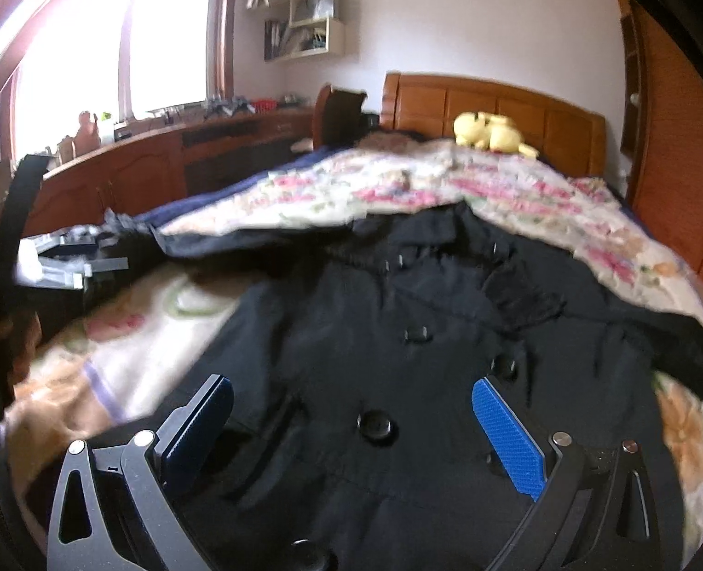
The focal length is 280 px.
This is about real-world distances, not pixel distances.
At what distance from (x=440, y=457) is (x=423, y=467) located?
0.045 ft

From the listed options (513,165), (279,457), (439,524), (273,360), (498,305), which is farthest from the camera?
(513,165)

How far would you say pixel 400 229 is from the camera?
1.471 feet

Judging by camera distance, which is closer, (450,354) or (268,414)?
(268,414)

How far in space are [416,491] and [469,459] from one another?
0.043 metres

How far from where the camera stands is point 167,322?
0.285m

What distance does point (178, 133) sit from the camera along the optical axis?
36.26 inches

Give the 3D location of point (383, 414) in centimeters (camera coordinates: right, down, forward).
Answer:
(2.3, 9.1, 19.0)

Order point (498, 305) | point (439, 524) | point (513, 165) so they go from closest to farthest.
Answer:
point (439, 524)
point (498, 305)
point (513, 165)

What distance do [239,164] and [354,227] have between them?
46.07 inches

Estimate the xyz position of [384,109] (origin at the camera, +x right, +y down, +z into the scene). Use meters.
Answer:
(0.206, -1.123, 1.586)

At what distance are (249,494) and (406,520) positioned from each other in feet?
0.305

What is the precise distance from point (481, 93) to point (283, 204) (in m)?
1.469

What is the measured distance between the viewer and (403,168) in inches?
38.49

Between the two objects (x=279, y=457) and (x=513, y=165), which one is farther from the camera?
(x=513, y=165)

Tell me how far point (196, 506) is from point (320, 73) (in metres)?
2.325

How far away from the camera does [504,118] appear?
1.162 metres

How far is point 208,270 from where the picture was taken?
0.379 metres

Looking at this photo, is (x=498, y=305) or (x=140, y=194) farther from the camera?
(x=140, y=194)

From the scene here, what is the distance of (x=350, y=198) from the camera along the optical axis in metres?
0.648

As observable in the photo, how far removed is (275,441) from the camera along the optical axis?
0.164m

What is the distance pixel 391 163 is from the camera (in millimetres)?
1037

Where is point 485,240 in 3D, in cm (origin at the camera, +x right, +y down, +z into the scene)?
(21.7, -7.5, 43.3)
